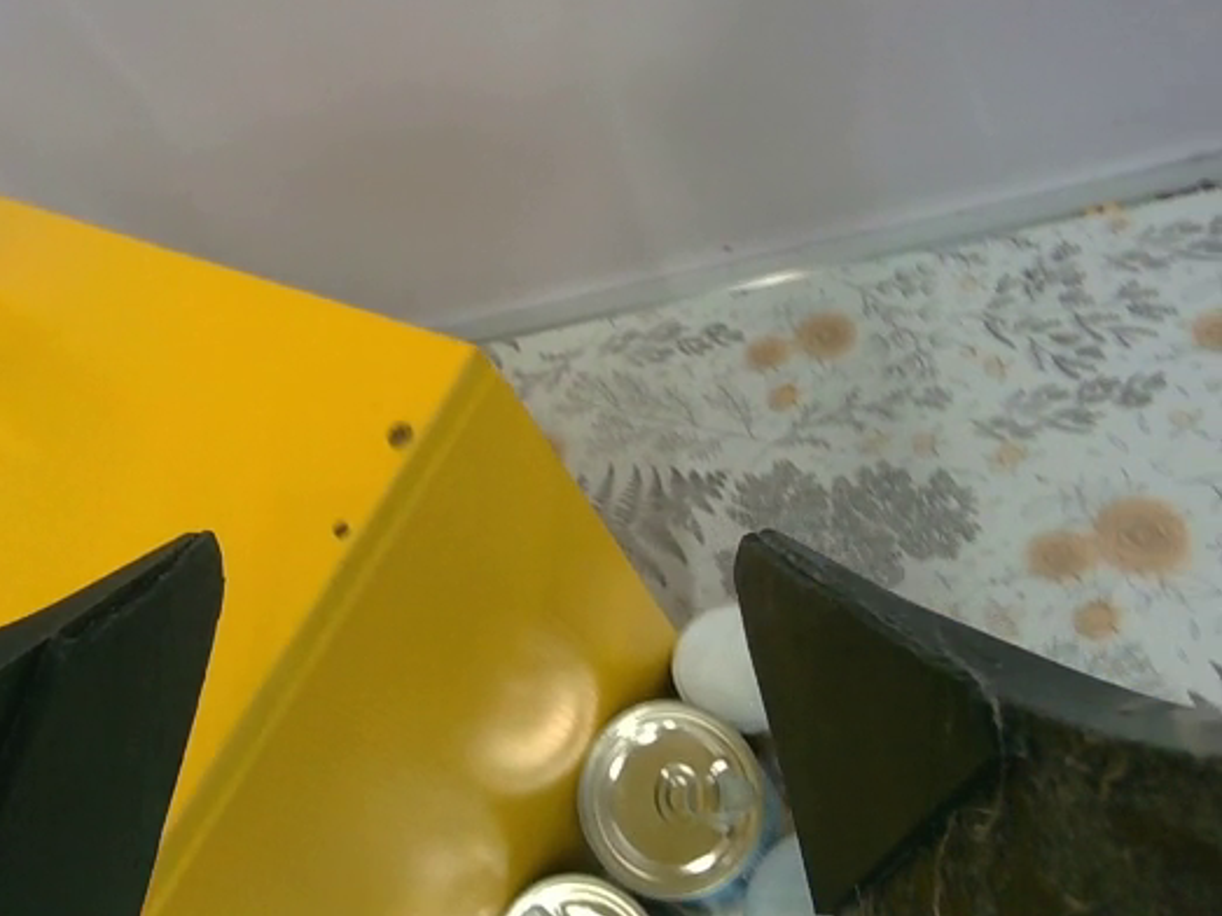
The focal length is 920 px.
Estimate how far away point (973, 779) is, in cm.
7.9
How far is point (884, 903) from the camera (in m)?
0.097
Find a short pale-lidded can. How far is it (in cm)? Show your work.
Position in the image: (681, 816)
Edge pixels: (593, 755), (760, 858)
Size in the image = sqrt((760 - 593)**2 + (858 - 755)**2) = 196 px
True size ~ 8.5 cm
Distance = focal length * true size / size in the image = 920 * 8.5 / 196 = 39.9 cm
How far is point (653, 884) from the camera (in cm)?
40.1
